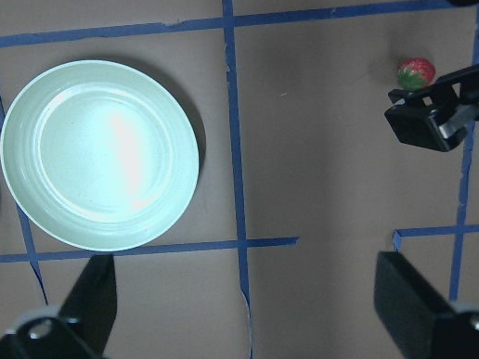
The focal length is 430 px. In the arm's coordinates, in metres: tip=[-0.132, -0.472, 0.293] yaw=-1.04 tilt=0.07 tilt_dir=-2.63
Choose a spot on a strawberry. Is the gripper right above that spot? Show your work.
Strawberry: pixel (417, 71)
Where the gripper would land: (230, 117)
Gap right in the picture ≈ 0.171 m
Gap up in the picture ≈ 0.045 m
Picture right, in the arm's axes = (cos(yaw), sin(yaw)) = (cos(-1.04), sin(-1.04)) = (0.506, -0.862)
Picture up, in the arm's axes = (-sin(yaw), cos(yaw)) = (0.862, 0.506)
Move = gap right × picture right + gap up × picture up = 0.171 × (0.506, -0.862) + 0.045 × (0.862, 0.506) = (0.125, -0.125) m
New position = tip + move = (-0.132, -0.472) + (0.125, -0.125) = (-0.007, -0.597) m
Length of the move = √(0.125² + (-0.125)²) = 0.177 m
Lined up (within 0.02 m)? 0.177 ≥ 0.02, so no
